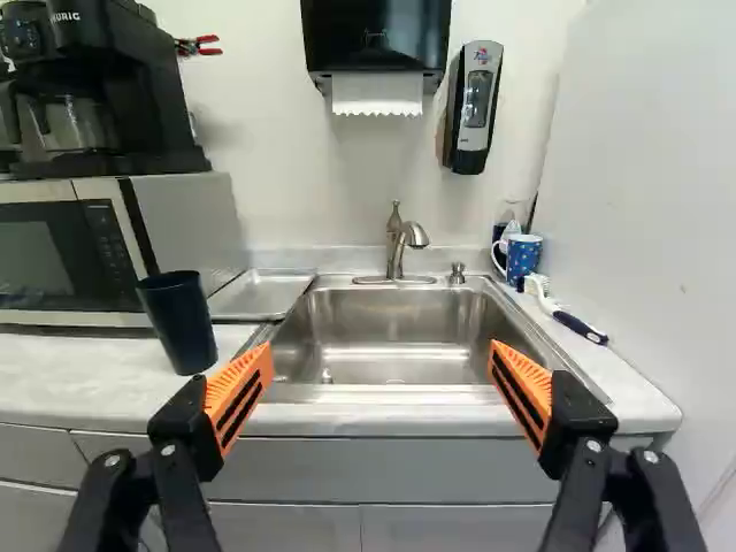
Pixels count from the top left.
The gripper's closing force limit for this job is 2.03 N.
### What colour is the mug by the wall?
Blue and white

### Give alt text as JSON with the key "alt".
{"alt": "A kitchen counter with a sink, a microwave and wall-mounted dispensers, seen past two gripper jaws"}

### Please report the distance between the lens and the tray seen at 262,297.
76.1 cm

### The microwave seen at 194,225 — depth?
64.2 cm

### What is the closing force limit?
2.03 N

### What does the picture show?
A robot-style gripper faces a kitchen counter with a metal sink, a dark cup, a microwave with a coffee maker on top, and dispensers on the wall.

